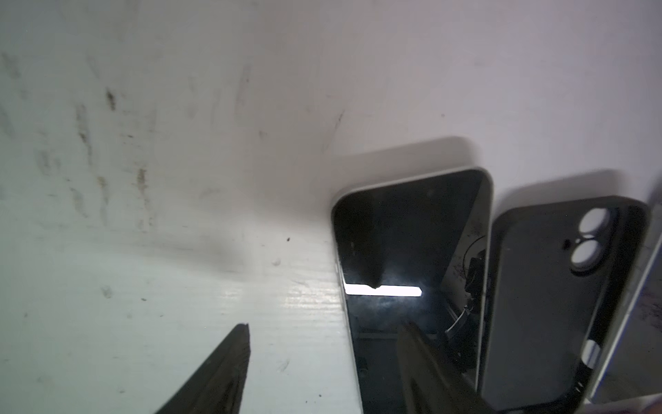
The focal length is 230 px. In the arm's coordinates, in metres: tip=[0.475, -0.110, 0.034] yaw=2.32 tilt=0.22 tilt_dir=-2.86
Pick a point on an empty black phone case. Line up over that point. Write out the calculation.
Empty black phone case: at (548, 305)
Spot straight below the gripper: (322, 296)
Error right in the image ≈ 0.127 m
Error up in the image ≈ -0.013 m
Image right, in the arm's axes = (cos(yaw), sin(yaw)) = (cos(2.32), sin(2.32)) = (-0.681, 0.732)
Image up, in the arm's axes = (-sin(yaw), cos(yaw)) = (-0.732, -0.681)
Move = error right × image right + error up × image up = 0.127 × (-0.681, 0.732) + (-0.013) × (-0.732, -0.681) = (-0.077, 0.102) m
Goal = tip + move = (0.475, -0.110) + (-0.077, 0.102) = (0.398, -0.008) m
Distance to move = √((-0.077)² + 0.102²) = 0.128 m
Lined up before the move (within 0.02 m)? 0.128 ≥ 0.02, so no
